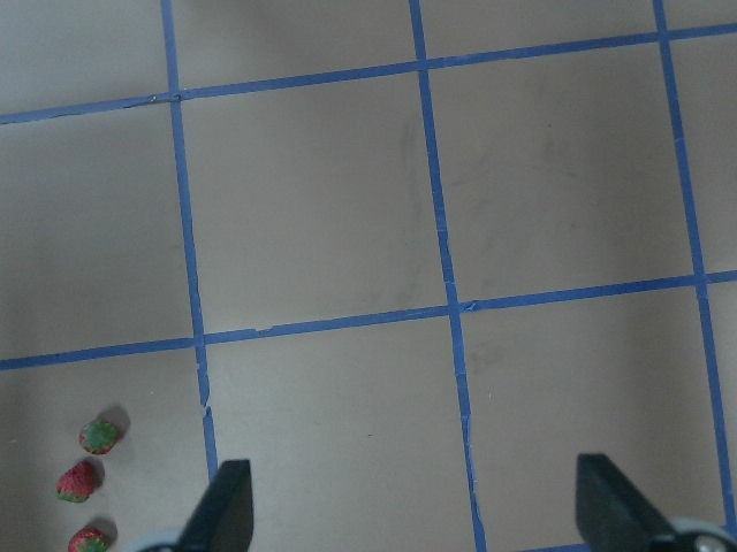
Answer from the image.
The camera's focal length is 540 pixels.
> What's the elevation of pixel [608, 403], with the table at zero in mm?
Its height is 0mm.
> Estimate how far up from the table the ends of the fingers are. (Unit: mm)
The tips are 346mm up.
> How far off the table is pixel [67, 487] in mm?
Its height is 25mm.
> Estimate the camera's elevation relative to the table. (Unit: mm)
The camera is at 509mm.
